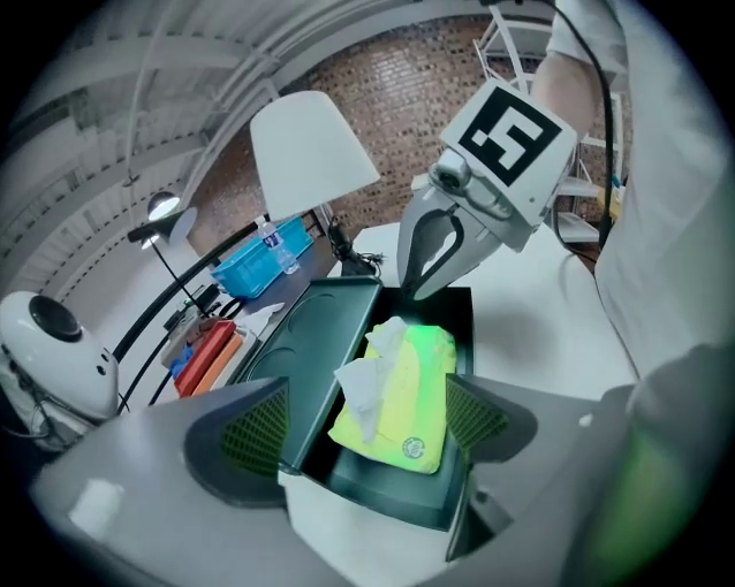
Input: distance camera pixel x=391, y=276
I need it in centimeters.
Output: 38.1 centimeters
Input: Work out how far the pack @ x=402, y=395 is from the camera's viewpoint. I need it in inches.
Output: 5.0 inches
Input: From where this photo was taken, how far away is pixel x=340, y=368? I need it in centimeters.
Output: 12.9 centimeters
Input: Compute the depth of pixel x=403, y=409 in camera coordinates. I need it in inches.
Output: 4.7 inches
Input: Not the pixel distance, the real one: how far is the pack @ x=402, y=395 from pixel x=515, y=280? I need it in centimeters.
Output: 28.5 centimeters
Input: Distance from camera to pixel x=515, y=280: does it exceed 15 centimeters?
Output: Yes
